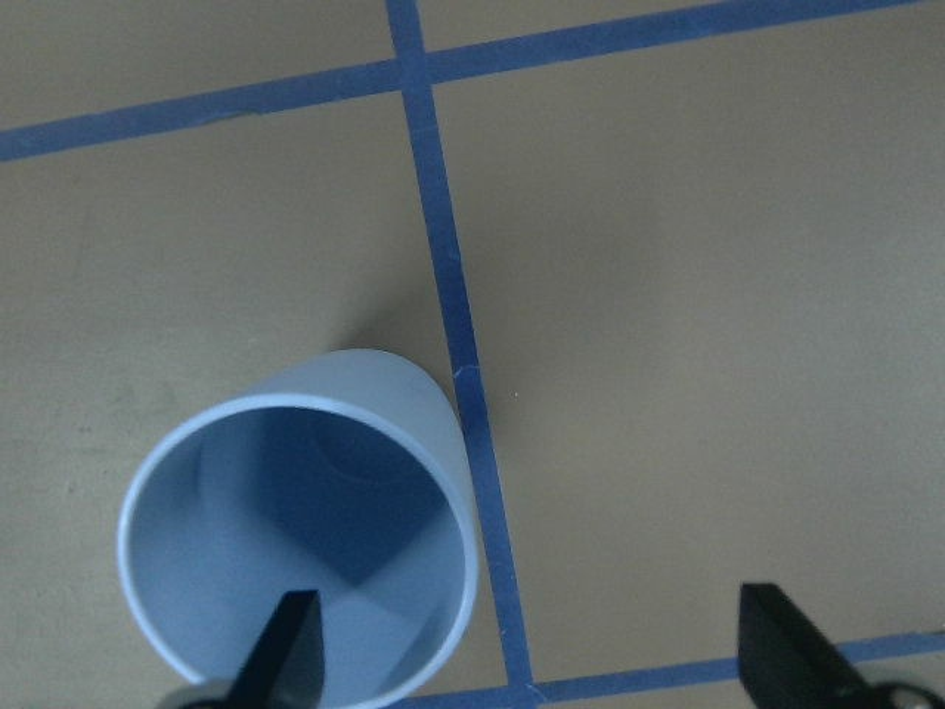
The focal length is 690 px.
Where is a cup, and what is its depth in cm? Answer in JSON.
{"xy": [322, 480], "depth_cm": 24.6}
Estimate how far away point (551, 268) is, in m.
0.24
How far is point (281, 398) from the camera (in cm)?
14.1
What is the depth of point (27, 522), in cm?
26.4
